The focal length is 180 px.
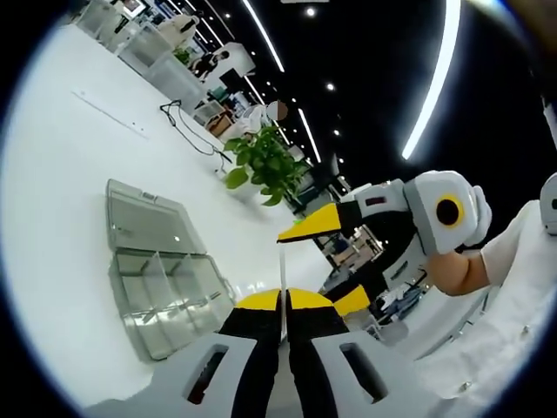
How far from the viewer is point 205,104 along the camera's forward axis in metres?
2.25

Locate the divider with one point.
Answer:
[283,268]

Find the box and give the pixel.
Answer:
(140,281)

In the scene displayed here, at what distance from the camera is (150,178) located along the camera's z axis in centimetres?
30.9

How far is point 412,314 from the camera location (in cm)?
166.0

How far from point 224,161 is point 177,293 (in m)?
0.87

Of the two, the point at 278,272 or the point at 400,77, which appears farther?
the point at 400,77

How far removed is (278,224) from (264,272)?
0.58m

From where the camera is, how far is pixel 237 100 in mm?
4380

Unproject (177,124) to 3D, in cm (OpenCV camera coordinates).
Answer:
(-46.0, -36.6, 65.3)

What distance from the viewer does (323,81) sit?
3.27 m

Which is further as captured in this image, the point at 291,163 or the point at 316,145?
the point at 316,145

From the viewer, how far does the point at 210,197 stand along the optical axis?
1.701 feet

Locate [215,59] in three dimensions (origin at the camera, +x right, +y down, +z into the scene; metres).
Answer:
(-1.397, -3.094, 2.697)

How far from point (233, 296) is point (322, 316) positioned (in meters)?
0.21

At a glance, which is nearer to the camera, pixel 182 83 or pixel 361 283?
pixel 361 283

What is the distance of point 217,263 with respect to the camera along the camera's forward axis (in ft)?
1.11

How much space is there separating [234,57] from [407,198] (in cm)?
573.6

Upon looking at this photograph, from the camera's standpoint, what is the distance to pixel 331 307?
3.03 inches
